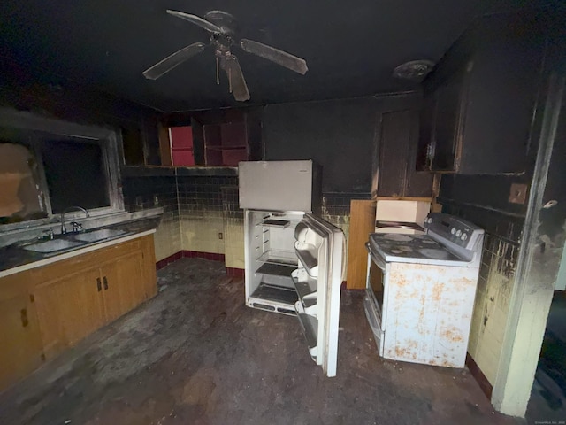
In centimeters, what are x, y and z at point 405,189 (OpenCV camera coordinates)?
(142, -27, 266)

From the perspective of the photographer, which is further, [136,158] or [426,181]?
[136,158]

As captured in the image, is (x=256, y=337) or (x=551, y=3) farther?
(x=256, y=337)

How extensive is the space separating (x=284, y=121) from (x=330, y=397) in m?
2.82

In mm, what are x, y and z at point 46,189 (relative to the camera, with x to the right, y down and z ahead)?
(-2321, -230, 2252)

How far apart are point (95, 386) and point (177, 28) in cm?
249

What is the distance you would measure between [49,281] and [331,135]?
3018 mm

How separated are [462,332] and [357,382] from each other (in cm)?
86

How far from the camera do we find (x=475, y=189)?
5.88 feet

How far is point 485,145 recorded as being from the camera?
144 centimetres

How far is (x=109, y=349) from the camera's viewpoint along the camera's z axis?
77.7 inches

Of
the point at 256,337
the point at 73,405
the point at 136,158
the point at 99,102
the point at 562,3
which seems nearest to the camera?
the point at 562,3

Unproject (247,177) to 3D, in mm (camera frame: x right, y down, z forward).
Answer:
(-380, -371, 2438)

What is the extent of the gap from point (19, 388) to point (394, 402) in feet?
8.49

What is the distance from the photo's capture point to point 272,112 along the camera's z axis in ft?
9.80

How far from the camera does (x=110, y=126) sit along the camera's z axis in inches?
107

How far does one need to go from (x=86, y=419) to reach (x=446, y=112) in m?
3.15

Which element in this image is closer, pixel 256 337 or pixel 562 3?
pixel 562 3

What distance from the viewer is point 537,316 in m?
1.33

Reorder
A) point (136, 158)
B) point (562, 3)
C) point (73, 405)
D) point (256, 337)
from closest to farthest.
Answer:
point (562, 3) → point (73, 405) → point (256, 337) → point (136, 158)

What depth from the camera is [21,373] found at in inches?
64.9

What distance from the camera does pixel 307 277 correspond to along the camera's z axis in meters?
2.38

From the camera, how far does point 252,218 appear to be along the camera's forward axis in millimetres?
2562
